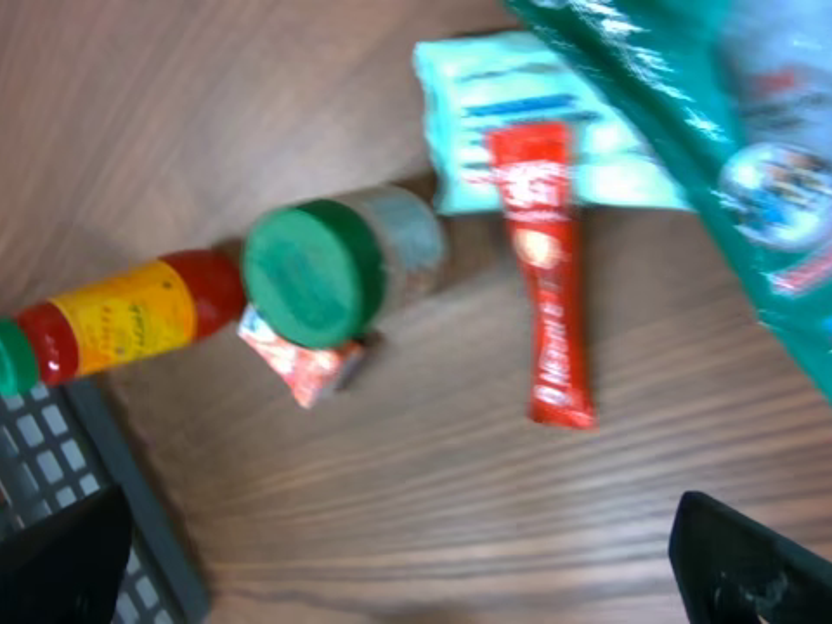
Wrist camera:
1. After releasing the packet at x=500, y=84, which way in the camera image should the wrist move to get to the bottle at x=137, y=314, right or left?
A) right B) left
B
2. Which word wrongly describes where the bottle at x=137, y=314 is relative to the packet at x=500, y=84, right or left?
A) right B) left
A
